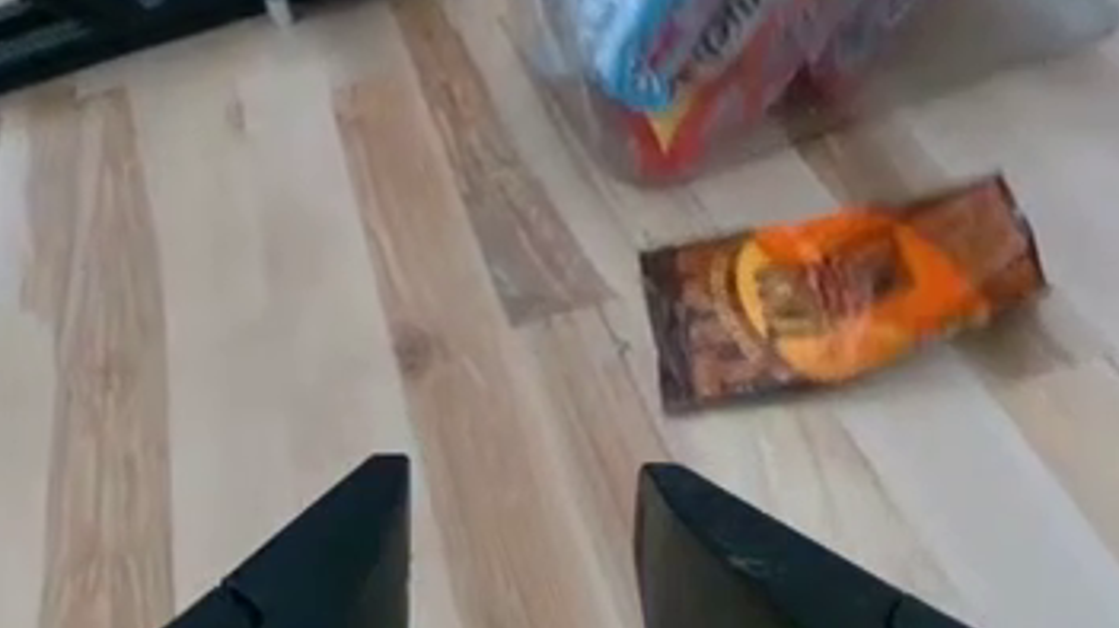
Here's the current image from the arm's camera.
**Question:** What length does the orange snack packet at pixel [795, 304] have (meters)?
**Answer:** ~0.119m

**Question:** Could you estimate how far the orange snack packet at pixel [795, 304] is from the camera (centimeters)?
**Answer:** ~35.4cm

